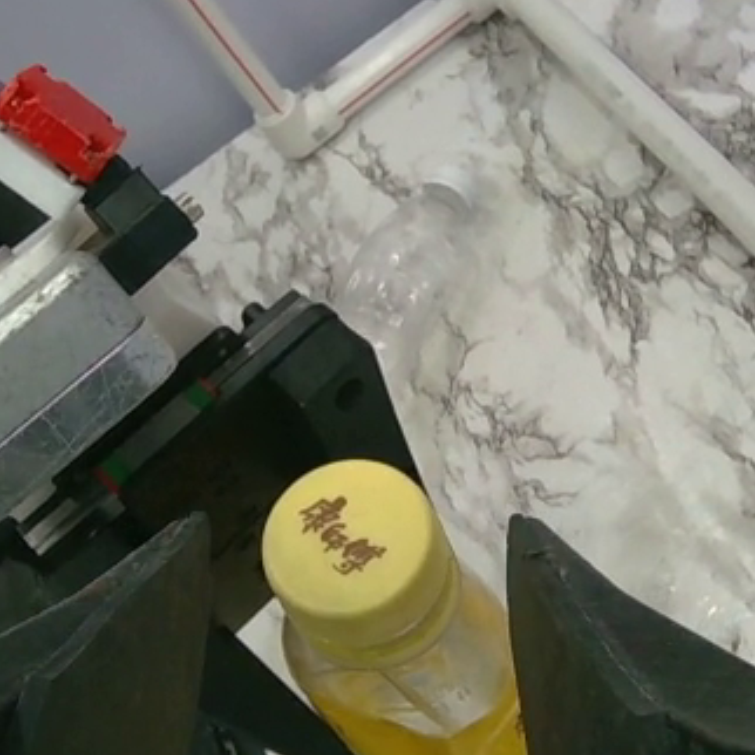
Query: Seen from the camera, does the yellow cap seen at <355, 552> have to move closer or farther to get over to the bottle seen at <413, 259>?
Result: Farther.
Query: Would a finger opening of 60 mm be too small for the yellow cap seen at <355, 552>?
Result: Nope.
Query: Vertically in the frame, which direction is the bottle from the yellow cap seen at <355, 552>: down or up?
Result: Up.
